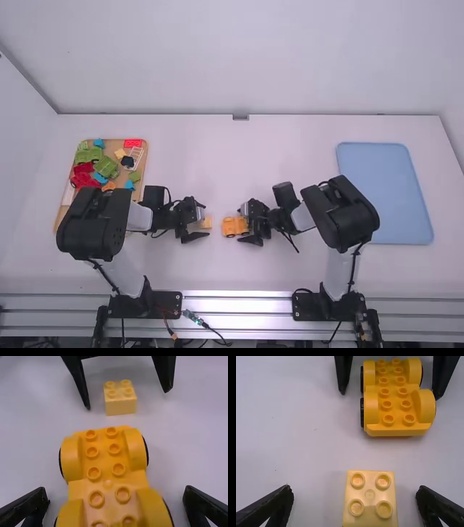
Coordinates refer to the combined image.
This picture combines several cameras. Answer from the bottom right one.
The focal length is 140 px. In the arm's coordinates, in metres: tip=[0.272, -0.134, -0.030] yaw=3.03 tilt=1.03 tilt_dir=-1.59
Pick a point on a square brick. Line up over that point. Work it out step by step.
Square brick: pixel (370, 494)
Spot straight below the gripper: (353, 493)
Offset right in the picture ≈ 0.011 m
Offset up in the picture ≈ -0.003 m
Picture right, in the arm's axes = (cos(yaw), sin(yaw)) = (cos(3.03), sin(3.03)) = (-0.994, 0.111)
Picture up, in the arm's axes = (-sin(yaw), cos(yaw)) = (-0.111, -0.994)
Move = offset right × picture right + offset up × picture up = 0.011 × (-0.994, 0.111) + (-0.003) × (-0.111, -0.994) = (-0.011, 0.004) m
Goal = tip + move = (0.272, -0.134) + (-0.011, 0.004) = (0.261, -0.130) m
Distance to move = √((-0.011)² + 0.004²) = 0.012 m
Lined up before the move (within 0.02 m)? 0.012 < 0.02, so yes
